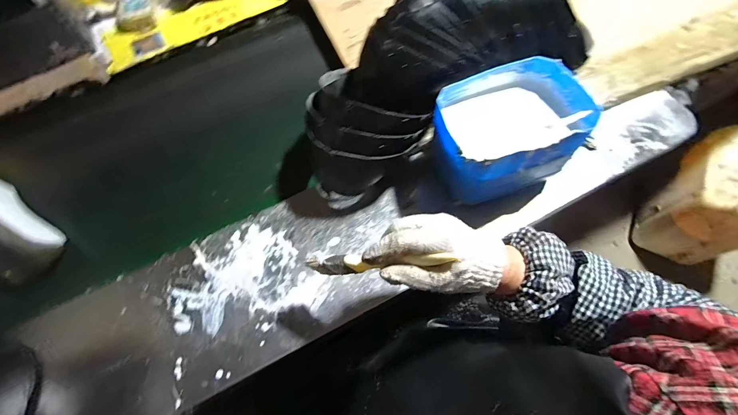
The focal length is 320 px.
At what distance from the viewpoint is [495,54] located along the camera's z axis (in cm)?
46.5

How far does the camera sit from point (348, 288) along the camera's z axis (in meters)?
0.449

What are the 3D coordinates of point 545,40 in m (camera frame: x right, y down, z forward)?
(0.267, -0.252, 0.477)

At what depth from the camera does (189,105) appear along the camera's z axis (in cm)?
62.7

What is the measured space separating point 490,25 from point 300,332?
1.649 ft

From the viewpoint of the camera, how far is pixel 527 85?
0.461 meters

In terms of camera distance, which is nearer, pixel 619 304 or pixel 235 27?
pixel 619 304

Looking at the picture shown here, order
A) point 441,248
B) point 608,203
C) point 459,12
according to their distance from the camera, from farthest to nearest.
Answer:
point 608,203
point 459,12
point 441,248

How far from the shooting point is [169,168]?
0.591 m

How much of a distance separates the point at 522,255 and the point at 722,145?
1117 millimetres

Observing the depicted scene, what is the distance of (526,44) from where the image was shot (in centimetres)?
47.2

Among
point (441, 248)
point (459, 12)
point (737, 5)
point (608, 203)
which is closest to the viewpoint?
point (441, 248)

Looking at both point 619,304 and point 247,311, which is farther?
point 247,311

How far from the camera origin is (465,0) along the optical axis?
433mm

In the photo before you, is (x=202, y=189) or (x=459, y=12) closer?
(x=459, y=12)

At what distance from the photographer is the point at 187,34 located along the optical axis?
68.2 cm

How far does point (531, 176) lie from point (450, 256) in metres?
0.264

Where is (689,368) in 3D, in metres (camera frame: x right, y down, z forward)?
(0.184, 0.093, 0.182)

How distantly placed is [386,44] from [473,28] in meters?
0.125

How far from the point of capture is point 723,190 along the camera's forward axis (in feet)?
2.896

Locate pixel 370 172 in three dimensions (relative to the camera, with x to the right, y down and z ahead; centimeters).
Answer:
(0.2, -5.6, 50.5)

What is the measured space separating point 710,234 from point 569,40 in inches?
36.90

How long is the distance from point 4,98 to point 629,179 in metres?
2.132
